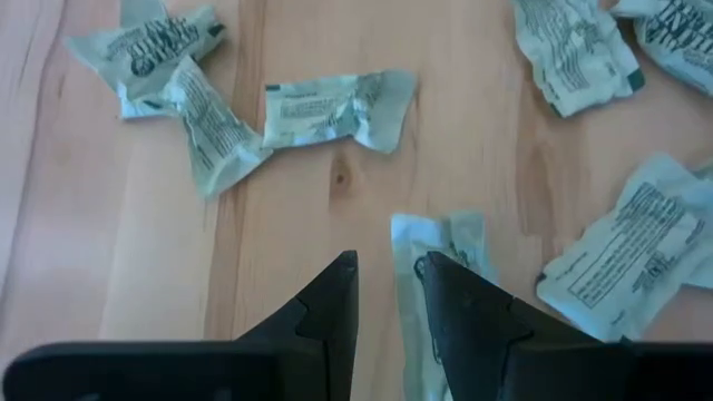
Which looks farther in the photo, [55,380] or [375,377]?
[375,377]

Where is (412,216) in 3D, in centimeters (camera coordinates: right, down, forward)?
(1.8, 0.4, 12.2)

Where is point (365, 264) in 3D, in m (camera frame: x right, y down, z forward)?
(0.002, 0.021, 0.123)

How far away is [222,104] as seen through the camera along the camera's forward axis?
0.139 meters

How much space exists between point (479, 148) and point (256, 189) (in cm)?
8.2

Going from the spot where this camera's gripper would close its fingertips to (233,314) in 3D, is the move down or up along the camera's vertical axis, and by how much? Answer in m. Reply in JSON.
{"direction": "down", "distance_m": 0.020}

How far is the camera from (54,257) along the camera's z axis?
146mm

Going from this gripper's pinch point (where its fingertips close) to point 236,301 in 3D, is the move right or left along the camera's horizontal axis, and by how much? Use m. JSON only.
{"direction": "left", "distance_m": 0.054}

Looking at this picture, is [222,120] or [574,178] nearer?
[574,178]

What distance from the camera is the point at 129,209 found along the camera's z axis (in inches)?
5.67

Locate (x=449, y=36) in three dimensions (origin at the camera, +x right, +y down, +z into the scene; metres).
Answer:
(0.034, -0.063, 0.135)

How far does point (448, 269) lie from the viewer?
0.091m

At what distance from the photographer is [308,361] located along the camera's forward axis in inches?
1.80

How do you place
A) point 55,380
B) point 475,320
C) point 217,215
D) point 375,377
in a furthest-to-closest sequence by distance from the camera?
point 217,215 → point 375,377 → point 475,320 → point 55,380

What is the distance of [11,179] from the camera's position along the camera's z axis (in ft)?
0.520

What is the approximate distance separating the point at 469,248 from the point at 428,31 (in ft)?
0.274

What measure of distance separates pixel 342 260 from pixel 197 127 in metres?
0.080

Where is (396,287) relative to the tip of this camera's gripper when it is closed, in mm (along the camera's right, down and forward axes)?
(2, 9, 9)

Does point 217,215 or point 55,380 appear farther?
point 217,215

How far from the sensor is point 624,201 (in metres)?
0.108

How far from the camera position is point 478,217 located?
116 mm

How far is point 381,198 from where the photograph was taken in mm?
126

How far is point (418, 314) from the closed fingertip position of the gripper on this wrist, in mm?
19

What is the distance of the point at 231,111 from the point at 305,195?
0.045m

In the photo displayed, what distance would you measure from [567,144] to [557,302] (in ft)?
0.170

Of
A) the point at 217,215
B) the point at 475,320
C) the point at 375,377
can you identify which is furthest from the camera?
the point at 217,215

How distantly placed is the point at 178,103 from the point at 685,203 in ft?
0.553
